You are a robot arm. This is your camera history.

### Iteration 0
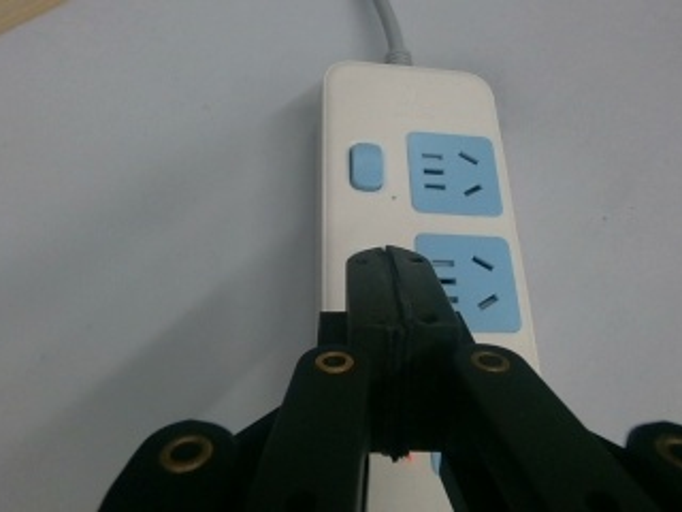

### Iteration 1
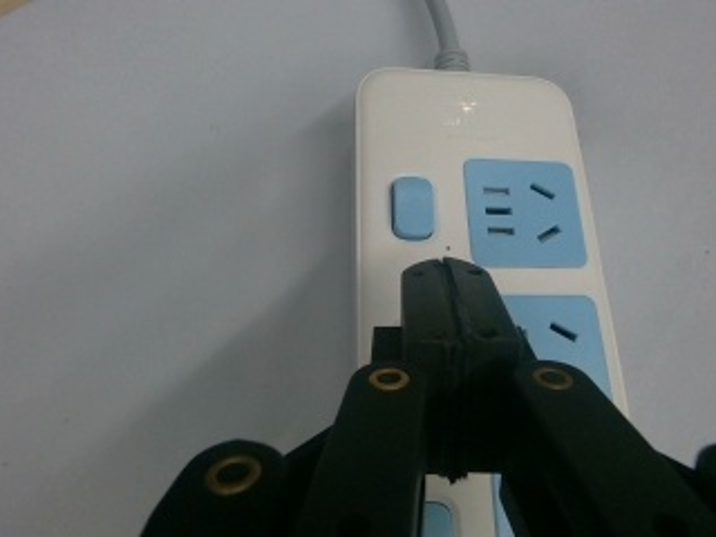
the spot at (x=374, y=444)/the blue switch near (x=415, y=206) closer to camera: spot at (x=374, y=444)
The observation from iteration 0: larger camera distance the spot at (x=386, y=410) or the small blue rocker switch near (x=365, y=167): small blue rocker switch near (x=365, y=167)
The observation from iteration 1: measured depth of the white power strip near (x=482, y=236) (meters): 0.135
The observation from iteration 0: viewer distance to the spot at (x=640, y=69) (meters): 0.248
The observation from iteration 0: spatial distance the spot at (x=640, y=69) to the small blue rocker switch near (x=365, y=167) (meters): 0.187
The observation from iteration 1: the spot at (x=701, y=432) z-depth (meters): 0.149
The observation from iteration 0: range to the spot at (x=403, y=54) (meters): 0.202
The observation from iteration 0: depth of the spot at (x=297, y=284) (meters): 0.178
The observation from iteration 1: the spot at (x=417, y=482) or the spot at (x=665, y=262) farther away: spot at (x=665, y=262)
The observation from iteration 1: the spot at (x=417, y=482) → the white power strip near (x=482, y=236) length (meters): 0.093
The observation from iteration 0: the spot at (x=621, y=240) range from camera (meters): 0.207
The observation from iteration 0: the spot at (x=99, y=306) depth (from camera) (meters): 0.166
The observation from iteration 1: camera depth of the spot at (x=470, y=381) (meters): 0.077
